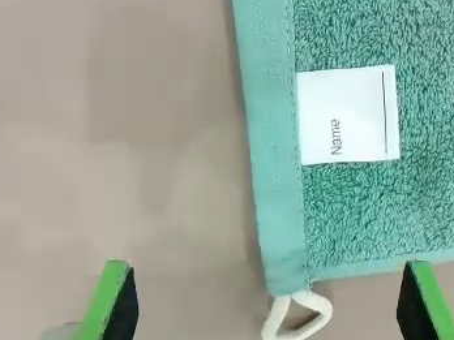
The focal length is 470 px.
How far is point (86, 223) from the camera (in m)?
0.163
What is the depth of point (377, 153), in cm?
15.9
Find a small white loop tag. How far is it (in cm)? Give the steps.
Pixel: (312, 301)
Edge pixels: (263, 326), (331, 310)
Size in the image = √((331 - 263)² + (326 - 310)²) = 70 px
Real size ≈ 2.8 cm
Distance = focal length · real size / size in the image = 470 · 2.8 / 70 = 18.8 cm
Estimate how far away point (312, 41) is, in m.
0.144
